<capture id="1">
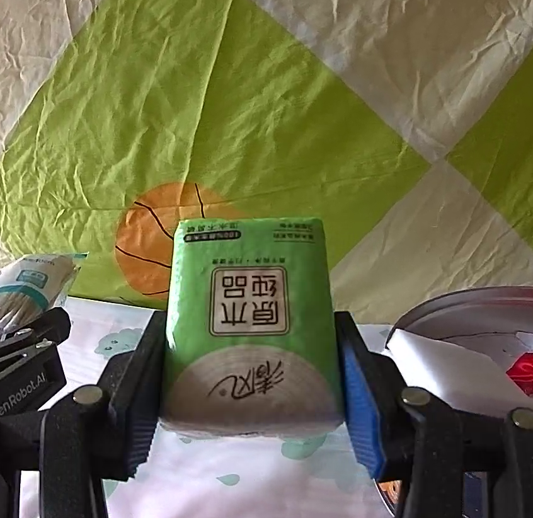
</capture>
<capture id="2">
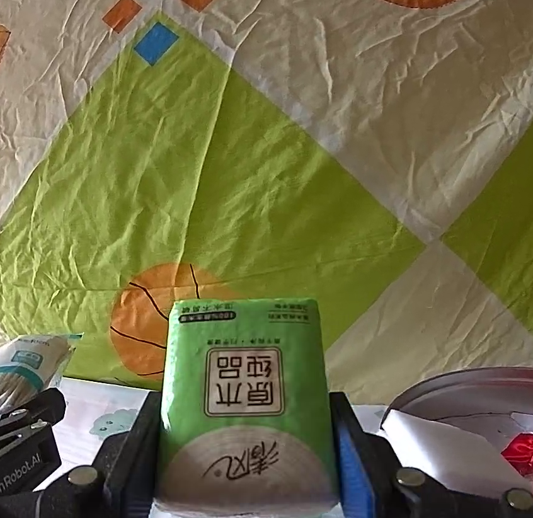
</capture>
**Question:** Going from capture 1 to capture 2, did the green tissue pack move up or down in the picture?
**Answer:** Down

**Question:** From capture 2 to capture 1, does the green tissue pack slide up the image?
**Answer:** Yes

